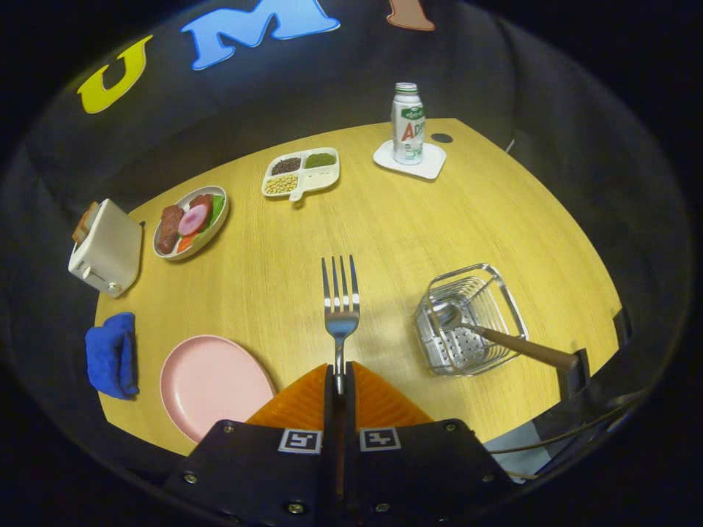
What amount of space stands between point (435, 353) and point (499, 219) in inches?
10.73

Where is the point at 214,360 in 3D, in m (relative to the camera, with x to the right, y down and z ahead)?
(-0.187, 0.152, 0.266)

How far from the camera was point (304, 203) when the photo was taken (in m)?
0.421

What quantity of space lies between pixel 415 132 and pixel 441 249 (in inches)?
9.89

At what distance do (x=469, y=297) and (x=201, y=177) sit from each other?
749 millimetres

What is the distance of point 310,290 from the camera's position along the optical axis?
32.0 cm

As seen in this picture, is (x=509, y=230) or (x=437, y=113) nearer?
(x=509, y=230)

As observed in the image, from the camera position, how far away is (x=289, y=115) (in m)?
0.505

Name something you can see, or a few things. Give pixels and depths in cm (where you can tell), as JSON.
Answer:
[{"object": "white coaster", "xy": [426, 168], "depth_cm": 42.2}, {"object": "divided snack tray", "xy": [301, 173], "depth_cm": 45.5}, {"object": "fork", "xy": [340, 301]}, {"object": "white toaster", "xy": [106, 247]}, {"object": "spoon", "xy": [502, 339], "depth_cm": 16.2}, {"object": "bottle", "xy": [408, 123], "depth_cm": 34.7}]

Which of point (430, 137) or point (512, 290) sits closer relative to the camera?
point (512, 290)

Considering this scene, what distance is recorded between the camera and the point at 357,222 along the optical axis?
37.5cm

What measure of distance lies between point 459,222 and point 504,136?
58.3cm

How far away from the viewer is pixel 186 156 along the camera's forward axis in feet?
1.686

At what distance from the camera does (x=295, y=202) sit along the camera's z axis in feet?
1.400

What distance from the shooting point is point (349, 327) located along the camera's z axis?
0.144 meters

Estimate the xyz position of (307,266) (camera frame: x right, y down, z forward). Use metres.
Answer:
(-0.064, 0.005, 0.343)

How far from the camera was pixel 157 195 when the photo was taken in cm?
59.0
